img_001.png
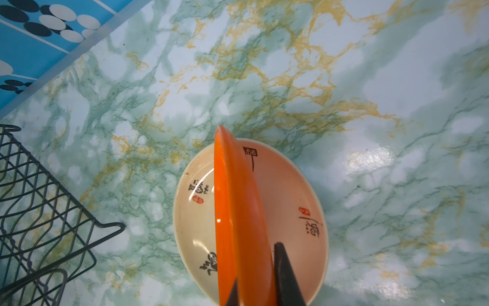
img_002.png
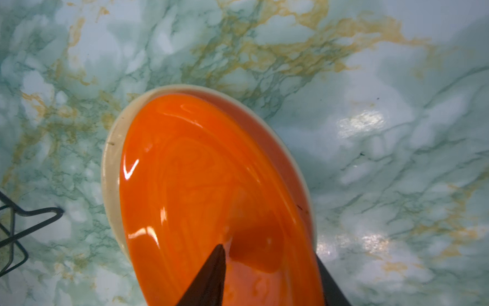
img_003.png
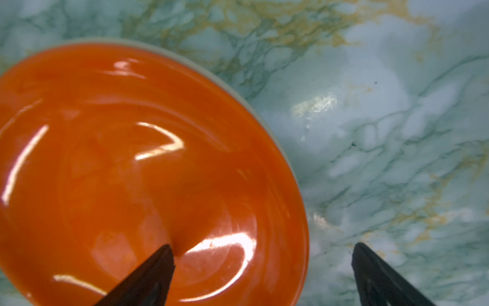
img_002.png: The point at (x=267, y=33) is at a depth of 4.1in.
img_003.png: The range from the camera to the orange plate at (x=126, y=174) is 4.0in.
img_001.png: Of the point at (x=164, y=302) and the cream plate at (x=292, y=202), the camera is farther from the point at (x=164, y=302).
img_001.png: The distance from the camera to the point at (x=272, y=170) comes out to 6.2in.
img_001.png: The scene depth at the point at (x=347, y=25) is 5.6in.
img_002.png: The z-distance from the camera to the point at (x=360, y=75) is 3.6in.
